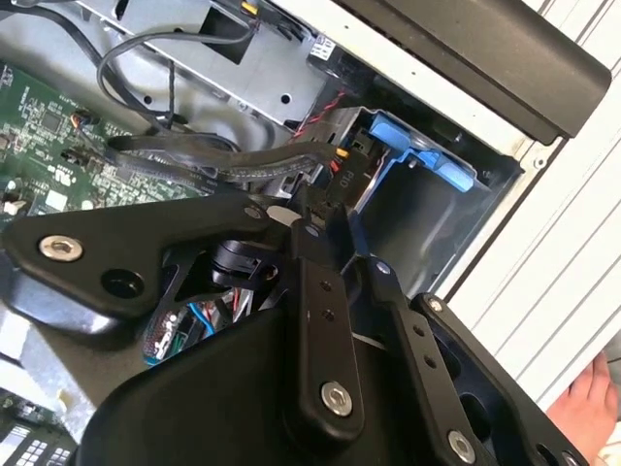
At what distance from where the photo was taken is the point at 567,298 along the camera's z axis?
366 millimetres

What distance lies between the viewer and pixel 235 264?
105 mm

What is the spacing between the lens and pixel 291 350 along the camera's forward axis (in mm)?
74

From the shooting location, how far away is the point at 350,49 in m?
0.131

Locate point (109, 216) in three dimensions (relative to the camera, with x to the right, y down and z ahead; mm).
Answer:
(-43, -3, 81)

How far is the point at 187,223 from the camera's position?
0.311 feet

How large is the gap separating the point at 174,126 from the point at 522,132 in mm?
225

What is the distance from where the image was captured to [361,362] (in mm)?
84

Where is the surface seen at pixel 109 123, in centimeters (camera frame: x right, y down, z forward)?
(-14.4, -7.8, 27.3)

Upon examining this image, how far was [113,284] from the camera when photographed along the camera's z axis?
69 mm

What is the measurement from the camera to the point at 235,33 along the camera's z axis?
18.6 centimetres

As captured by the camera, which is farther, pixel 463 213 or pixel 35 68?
pixel 35 68

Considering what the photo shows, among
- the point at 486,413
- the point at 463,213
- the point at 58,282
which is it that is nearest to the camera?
the point at 58,282

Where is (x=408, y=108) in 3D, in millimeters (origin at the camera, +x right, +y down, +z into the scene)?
(41, -51, 157)

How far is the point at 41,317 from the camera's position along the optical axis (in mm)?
65

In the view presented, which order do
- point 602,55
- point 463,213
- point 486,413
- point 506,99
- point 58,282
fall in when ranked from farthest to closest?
point 602,55 → point 463,213 → point 506,99 → point 486,413 → point 58,282

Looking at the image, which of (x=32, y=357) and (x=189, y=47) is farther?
(x=189, y=47)

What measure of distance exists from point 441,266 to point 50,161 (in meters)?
0.278

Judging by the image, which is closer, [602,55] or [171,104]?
[171,104]

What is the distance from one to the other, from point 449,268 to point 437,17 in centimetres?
9.8

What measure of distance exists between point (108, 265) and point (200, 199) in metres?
0.041

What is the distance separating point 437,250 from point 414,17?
10.4 cm

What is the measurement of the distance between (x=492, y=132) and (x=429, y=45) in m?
0.040
